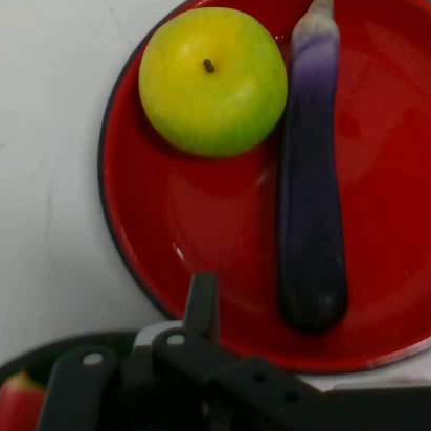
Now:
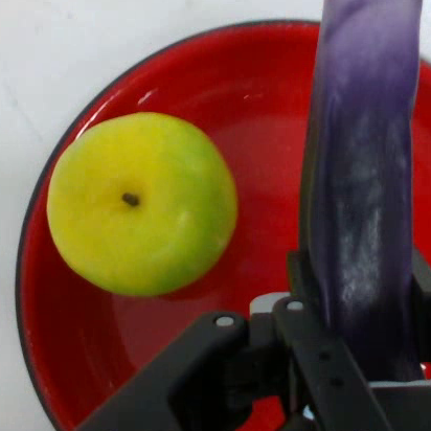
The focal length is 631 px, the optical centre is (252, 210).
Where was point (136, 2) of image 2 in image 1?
out of view
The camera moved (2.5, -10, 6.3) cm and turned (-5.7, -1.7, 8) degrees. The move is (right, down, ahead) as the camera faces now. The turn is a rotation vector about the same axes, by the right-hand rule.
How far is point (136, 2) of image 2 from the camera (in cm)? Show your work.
In image 1: out of view, so can't triangulate
Depth ≈ 33.8 cm
